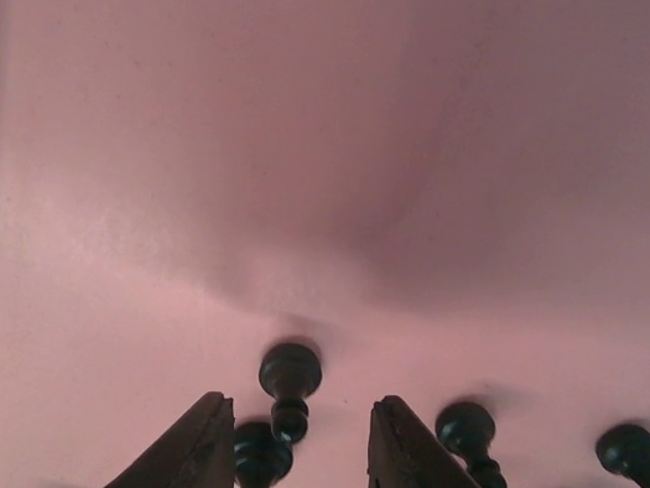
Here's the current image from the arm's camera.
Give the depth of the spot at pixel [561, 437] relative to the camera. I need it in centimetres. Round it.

About 14 cm

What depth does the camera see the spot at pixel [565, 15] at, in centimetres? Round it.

About 9 cm

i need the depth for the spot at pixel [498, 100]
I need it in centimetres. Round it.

About 10 cm

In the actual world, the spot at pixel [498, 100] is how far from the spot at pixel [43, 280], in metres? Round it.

About 0.11 m

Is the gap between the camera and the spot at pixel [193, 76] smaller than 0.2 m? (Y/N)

Y

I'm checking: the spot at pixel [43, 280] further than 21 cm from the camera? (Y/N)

N

